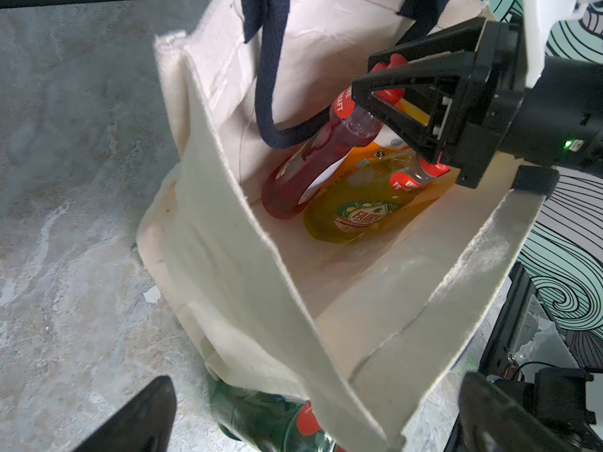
> Along the approach direction, how far is the red bottle near 301,177 past the fingertips? No need to be exact. Write numbers in words.
Eight inches.
> Along the approach axis only, how far from the fingertips to the yellow-green Fairy bottle near 358,213? No need to be exact. Write numbers in words.
Nine inches.
> Which side of the fingers is the yellow-green Fairy bottle near 358,213 on, and how far over? No need to be exact. Write numbers in words.
Right: two inches.
> Tell me whether the red bottle near 301,177 is left or right of the end effector.
Left.
